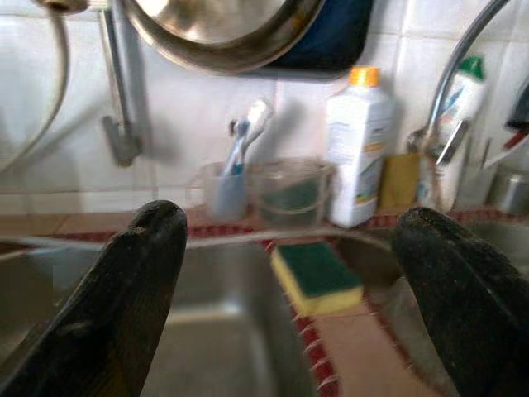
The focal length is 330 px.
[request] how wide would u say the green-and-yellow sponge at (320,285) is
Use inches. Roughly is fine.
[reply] 3 inches.
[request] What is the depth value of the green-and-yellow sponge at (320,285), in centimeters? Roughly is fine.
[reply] 35 centimeters.
